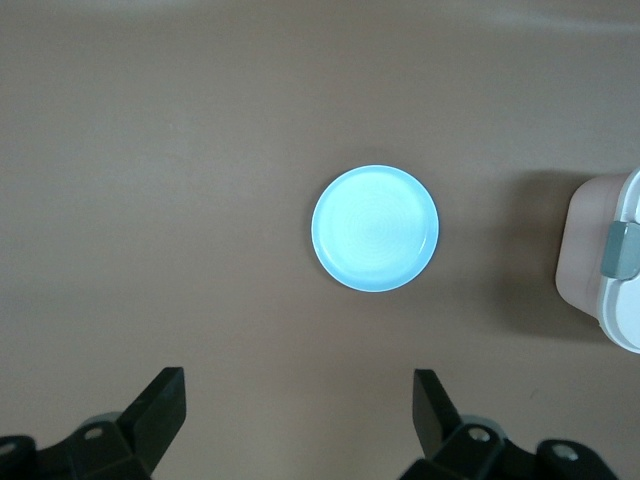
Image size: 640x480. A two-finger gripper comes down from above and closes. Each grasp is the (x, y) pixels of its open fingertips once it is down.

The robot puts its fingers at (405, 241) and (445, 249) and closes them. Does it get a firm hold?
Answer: Yes

